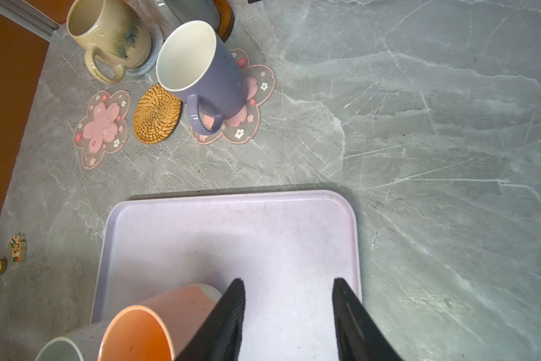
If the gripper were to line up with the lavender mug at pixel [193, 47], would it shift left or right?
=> left
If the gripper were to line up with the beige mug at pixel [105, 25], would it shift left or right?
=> left
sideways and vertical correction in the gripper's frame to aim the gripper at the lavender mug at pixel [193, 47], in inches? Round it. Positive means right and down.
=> [-5, -4]
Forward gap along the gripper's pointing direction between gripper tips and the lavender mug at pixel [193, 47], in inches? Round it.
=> 10
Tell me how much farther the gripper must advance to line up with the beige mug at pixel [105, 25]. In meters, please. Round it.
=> 0.31
